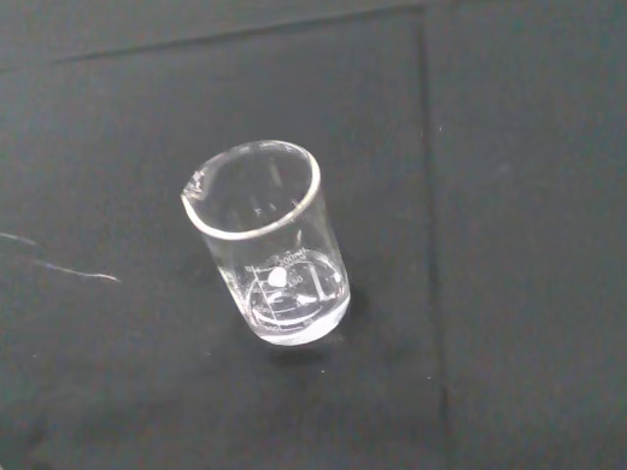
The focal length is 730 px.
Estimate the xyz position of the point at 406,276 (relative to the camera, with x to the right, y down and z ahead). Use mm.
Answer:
(54, 24, 423)

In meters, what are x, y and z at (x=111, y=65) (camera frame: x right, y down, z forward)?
(-0.174, -0.147, 0.648)

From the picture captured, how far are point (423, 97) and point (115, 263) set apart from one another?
0.797 feet

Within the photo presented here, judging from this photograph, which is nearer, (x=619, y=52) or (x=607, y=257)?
(x=607, y=257)

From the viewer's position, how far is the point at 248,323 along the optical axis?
1.348 ft

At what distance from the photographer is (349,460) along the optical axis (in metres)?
0.356

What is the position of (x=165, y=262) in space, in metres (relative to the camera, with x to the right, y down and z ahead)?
(-0.095, 0.017, 0.474)

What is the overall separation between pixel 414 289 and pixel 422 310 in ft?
0.050

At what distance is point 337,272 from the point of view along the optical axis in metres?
0.401

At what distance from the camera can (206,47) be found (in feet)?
2.079

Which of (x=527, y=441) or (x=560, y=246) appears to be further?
(x=560, y=246)

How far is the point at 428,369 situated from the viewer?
37.9cm

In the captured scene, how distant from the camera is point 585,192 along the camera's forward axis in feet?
1.429

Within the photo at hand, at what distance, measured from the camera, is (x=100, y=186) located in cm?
54.2

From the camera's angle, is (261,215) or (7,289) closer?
(261,215)

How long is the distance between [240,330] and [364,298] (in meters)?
0.074

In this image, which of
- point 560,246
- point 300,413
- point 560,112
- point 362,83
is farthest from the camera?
point 362,83

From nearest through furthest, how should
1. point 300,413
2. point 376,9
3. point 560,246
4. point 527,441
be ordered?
point 527,441, point 300,413, point 560,246, point 376,9

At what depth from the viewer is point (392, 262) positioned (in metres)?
0.432

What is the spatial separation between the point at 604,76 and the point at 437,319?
225mm

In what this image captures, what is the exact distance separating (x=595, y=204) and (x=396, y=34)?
0.768 feet

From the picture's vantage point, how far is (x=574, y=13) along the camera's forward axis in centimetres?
55.2

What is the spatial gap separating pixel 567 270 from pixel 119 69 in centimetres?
41.9
